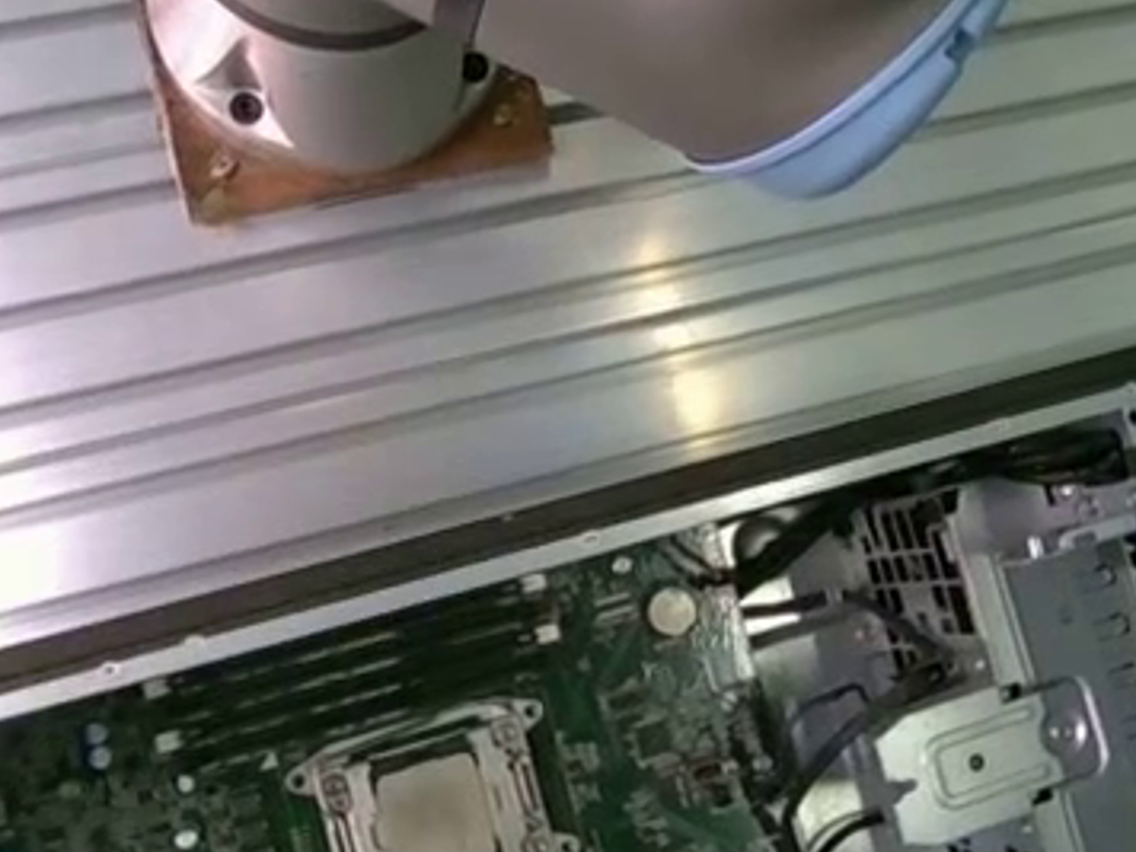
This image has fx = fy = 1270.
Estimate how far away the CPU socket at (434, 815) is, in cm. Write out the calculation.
Physical size: about 8.3 cm
Edges: (331, 844), (537, 787)
Size in pixels = sqrt((537 - 331)^2 + (844 - 787)^2) = 214 px
Distance from the camera = focal length * physical size / size in pixels = 1270 * 8.3 / 214 = 49.3 cm
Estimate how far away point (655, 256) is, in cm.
57.2
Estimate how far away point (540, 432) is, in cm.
55.2
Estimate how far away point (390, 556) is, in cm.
36.0
